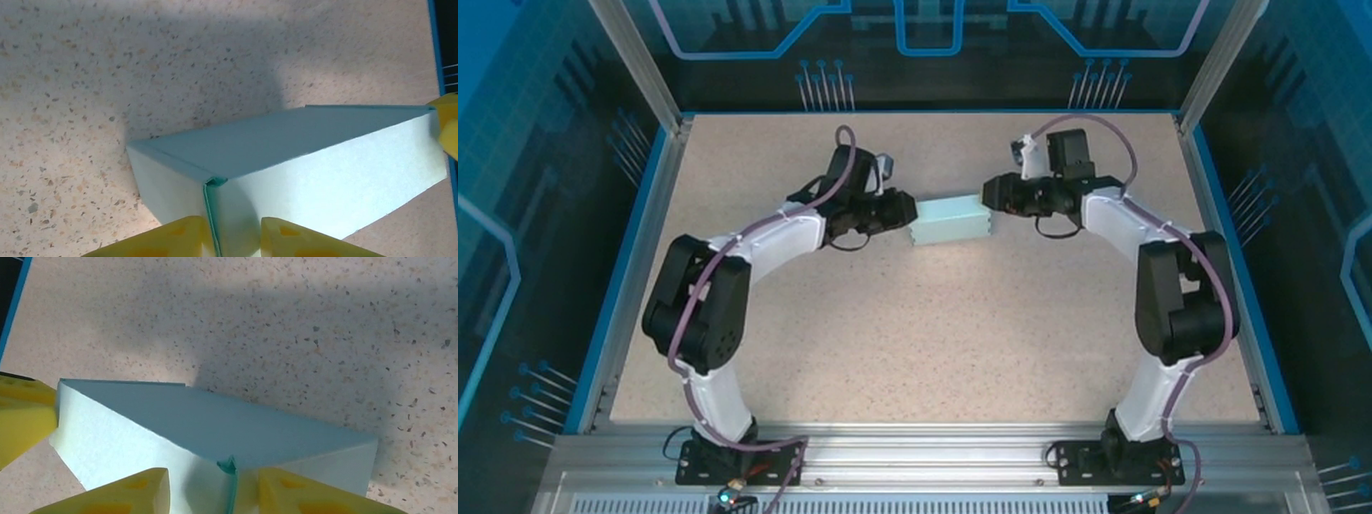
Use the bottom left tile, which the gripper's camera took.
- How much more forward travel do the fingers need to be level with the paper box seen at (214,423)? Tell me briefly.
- Around 4.9 cm to go.
